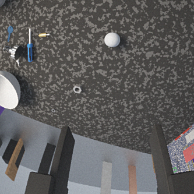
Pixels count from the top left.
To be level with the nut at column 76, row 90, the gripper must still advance 0.299 metres.
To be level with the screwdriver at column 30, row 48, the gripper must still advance 0.293 metres.
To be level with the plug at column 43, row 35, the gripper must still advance 0.297 metres.
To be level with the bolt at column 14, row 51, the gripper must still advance 0.267 metres.
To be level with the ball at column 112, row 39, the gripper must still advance 0.263 metres.
